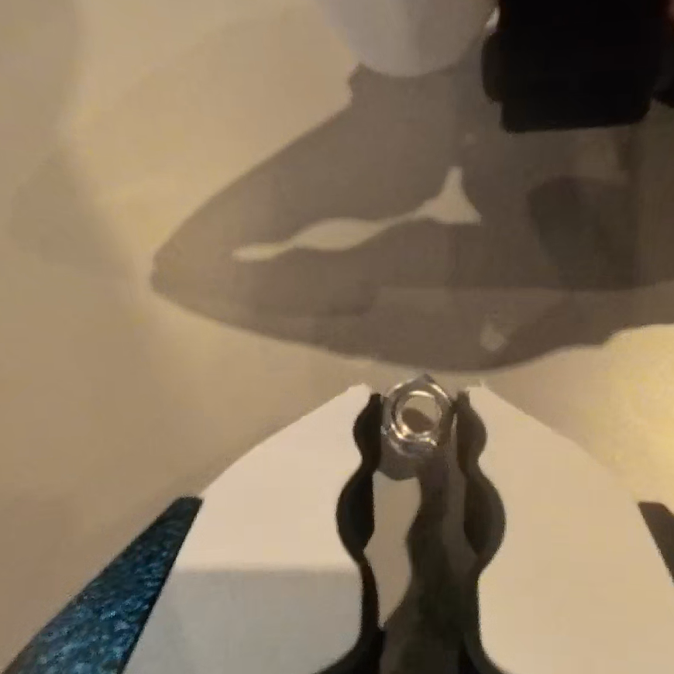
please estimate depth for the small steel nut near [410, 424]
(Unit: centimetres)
Depth: 15.4 centimetres.
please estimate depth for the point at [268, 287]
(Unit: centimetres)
Depth: 18.6 centimetres.
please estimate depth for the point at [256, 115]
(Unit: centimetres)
Depth: 20.6 centimetres.
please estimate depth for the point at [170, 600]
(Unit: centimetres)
Depth: 7.7 centimetres.
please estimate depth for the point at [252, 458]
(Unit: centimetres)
Depth: 10.5 centimetres.
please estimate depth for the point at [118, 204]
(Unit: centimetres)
Depth: 20.8 centimetres.
